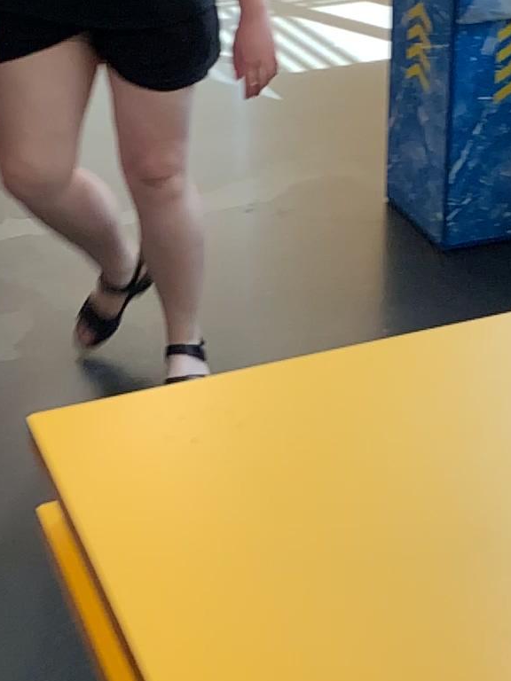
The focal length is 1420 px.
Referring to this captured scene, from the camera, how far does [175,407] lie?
1201mm

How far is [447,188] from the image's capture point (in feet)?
11.4

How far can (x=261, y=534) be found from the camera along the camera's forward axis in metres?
1.05

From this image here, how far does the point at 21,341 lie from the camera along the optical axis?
312cm

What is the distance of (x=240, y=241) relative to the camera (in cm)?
355

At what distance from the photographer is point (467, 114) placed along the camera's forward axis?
3.36 meters

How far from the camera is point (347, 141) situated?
4137 mm

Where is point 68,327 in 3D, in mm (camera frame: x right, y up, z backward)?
(-414, 29, -3146)

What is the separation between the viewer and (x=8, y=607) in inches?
92.6

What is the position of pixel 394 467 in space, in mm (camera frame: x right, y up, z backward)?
(109, -99, -1122)

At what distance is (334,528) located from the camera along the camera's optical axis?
1.06m
